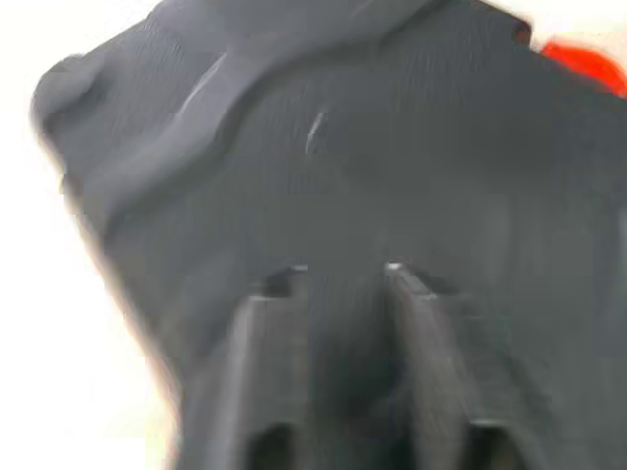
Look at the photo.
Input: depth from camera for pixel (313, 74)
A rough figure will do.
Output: 15cm
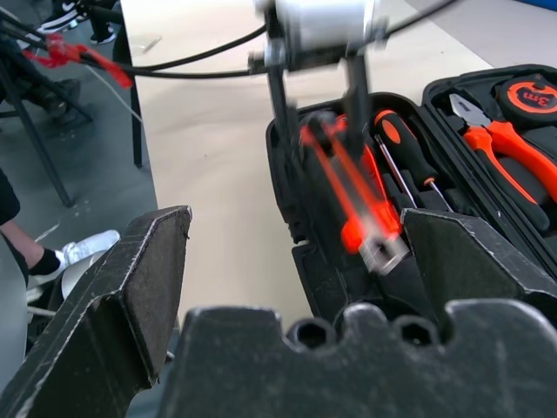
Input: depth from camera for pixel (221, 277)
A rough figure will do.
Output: 25cm
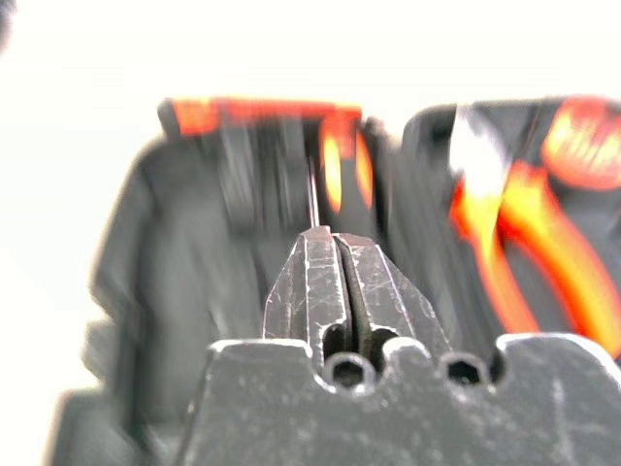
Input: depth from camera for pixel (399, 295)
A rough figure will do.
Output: 7cm
